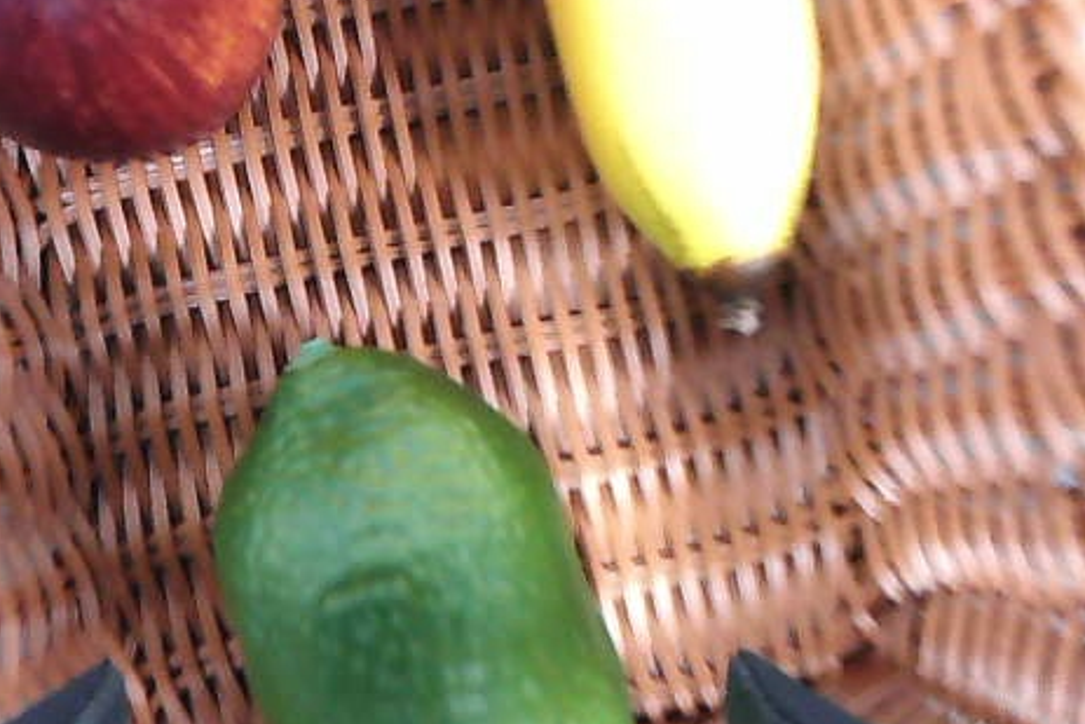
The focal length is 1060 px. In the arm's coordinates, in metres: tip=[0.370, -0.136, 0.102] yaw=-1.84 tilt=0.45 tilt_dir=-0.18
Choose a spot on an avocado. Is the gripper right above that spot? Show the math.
Avocado: at (418, 631)
Spot straight below the gripper: (443, 671)
Gap right in the picture ≈ -0.004 m
Gap up in the picture ≈ 0.005 m
Picture right, in the arm's axes = (cos(yaw), sin(yaw)) = (cos(-1.84), sin(-1.84)) = (-0.266, -0.964)
Picture up, in the arm's axes = (-sin(yaw), cos(yaw)) = (0.964, -0.266)
Move = gap right * picture right + gap up * picture up = -0.004 * (-0.266, -0.964) + 0.005 * (0.964, -0.266) = (0.006, 0.003) m
Goal = tip + move = (0.370, -0.136) + (0.006, 0.003) = (0.376, -0.133) m
Distance to move = sqrt(0.006^2 + 0.003^2) = 0.007 m
Lined up (within 0.02 m)? 0.007 < 0.02, so yes
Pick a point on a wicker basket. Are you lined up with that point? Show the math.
Wicker basket: at (976, 458)
Spot straight below the gripper: (443, 671)
Gap right in the picture ≈ 0.080 m
Gap up in the picture ≈ 0.028 m
Picture right, in the arm's axes = (cos(yaw), sin(yaw)) = (cos(-1.84), sin(-1.84)) = (-0.266, -0.964)
Picture up, in the arm's axes = (-sin(yaw), cos(yaw)) = (0.964, -0.266)
Move = gap right * picture right + gap up * picture up = 0.080 * (-0.266, -0.964) + 0.028 * (0.964, -0.266) = (0.006, -0.085) m
Goal = tip + move = (0.370, -0.136) + (0.006, -0.085) = (0.376, -0.221) m
Distance to move = sqrt(0.006^2 + (-0.085)^2) = 0.085 m
Lined up (within 0.02 m)? 0.085 >= 0.02, so no
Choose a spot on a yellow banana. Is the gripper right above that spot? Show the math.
Yellow banana: at (683, 45)
Spot straight below the gripper: (443, 671)
Gap right in the picture ≈ 0.035 m
Gap up in the picture ≈ 0.087 m
Picture right, in the arm's axes = (cos(yaw), sin(yaw)) = (cos(-1.84), sin(-1.84)) = (-0.266, -0.964)
Picture up, in the arm's axes = (-sin(yaw), cos(yaw)) = (0.964, -0.266)
Move = gap right * picture right + gap up * picture up = 0.035 * (-0.266, -0.964) + 0.087 * (0.964, -0.266) = (0.075, -0.057) m
Goal = tip + move = (0.370, -0.136) + (0.075, -0.057) = (0.445, -0.193) m
Distance to move = sqrt(0.075^2 + (-0.057)^2) = 0.094 m
Lined up (within 0.02 m)? 0.094 >= 0.02, so no
